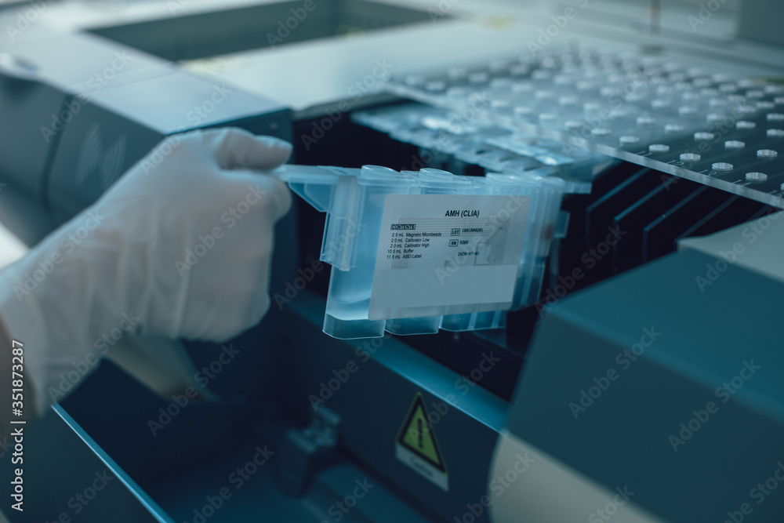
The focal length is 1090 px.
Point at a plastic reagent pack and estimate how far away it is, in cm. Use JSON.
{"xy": [428, 245], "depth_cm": 44.9}
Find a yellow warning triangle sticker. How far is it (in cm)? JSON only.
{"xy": [420, 434], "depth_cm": 53.2}
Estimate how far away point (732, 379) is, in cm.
36.6
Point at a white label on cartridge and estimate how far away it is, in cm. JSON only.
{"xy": [448, 254], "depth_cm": 45.4}
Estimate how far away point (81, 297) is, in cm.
50.0
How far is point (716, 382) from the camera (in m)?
0.365
